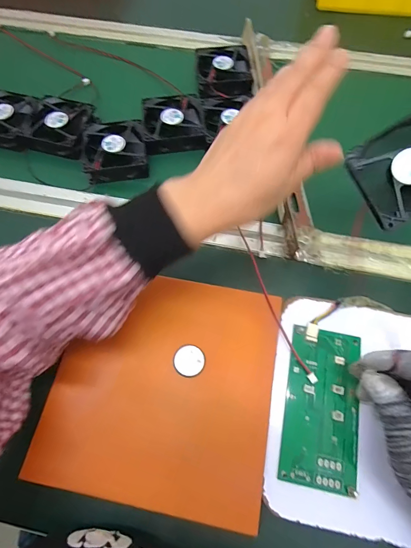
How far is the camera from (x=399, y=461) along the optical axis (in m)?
0.22

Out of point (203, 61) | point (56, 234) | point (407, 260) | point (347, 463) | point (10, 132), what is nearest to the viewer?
point (56, 234)

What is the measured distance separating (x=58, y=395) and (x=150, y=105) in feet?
1.22

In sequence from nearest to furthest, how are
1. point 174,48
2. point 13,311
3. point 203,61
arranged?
point 13,311
point 203,61
point 174,48

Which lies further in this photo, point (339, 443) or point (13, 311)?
point (339, 443)

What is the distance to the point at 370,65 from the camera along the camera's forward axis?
486 mm

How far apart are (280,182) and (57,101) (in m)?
0.38

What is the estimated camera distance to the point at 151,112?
1.391 ft

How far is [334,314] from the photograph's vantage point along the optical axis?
1.022ft

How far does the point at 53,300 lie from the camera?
0.693ft

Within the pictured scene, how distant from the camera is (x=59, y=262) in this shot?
209 mm

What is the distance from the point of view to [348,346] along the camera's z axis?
0.30m

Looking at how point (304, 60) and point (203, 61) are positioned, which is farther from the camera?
point (203, 61)

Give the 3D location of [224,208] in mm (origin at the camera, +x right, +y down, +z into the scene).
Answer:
(14, -48, 228)

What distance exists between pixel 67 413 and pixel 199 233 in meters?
0.20

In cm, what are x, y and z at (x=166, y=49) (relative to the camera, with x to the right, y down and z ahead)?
(-6.5, -37.5, 52.1)

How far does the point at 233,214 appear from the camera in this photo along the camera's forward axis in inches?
9.19

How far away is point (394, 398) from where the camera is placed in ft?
0.77

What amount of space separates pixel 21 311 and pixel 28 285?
0.73 inches

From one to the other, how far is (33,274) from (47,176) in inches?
17.95

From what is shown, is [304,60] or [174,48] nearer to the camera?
[304,60]

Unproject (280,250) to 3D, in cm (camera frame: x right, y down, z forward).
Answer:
(8.7, -2.8, 36.4)

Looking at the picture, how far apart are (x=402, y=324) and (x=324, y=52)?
25.6 cm
